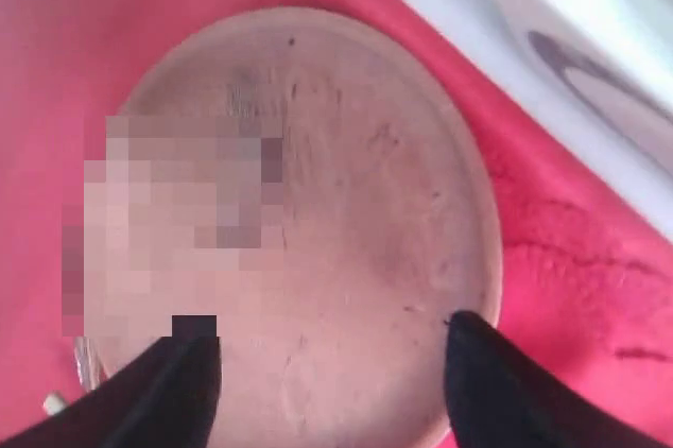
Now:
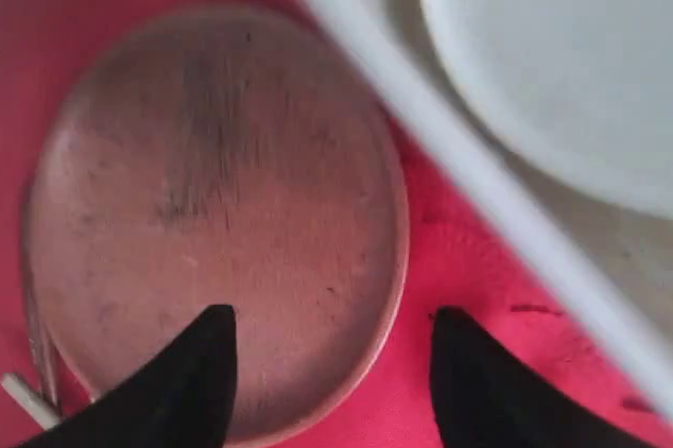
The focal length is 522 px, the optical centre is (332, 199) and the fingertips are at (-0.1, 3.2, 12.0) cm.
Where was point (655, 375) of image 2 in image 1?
out of view
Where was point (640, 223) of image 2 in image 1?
out of view
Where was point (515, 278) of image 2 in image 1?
[623, 315]
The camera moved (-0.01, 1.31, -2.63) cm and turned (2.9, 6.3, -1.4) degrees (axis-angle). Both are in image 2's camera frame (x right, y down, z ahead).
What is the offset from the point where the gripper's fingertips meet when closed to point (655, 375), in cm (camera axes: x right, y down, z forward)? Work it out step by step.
In image 1: out of view, so can't triangulate
Depth ≈ 14.9 cm
Right of the camera = (x - centre x) × depth / focal length = (655 - 332) × 14.9 / 522 = 9.2 cm
Down from the camera = (y - centre y) × depth / focal length = (375 - 199) × 14.9 / 522 = 5.0 cm
Offset = (right, down, depth) - fingertips = (9.2, 5.0, 14.9) - (-0.1, 3.2, 12.0) = (9.3, 1.8, 2.9) cm
Is that point where the fingertips would close? no
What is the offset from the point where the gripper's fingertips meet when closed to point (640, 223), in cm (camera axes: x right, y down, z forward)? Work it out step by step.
In image 1: out of view, so can't triangulate
Depth ≈ 14.6 cm
Right of the camera = (x - centre x) × depth / focal length = (640 - 332) × 14.6 / 522 = 8.6 cm
Down from the camera = (y - centre y) × depth / focal length = (223 - 199) × 14.6 / 522 = 0.7 cm
Offset = (right, down, depth) - fingertips = (8.6, 0.7, 14.6) - (-0.1, 3.2, 12.0) = (8.7, -2.5, 2.6) cm
Is that point where the fingertips would close? no
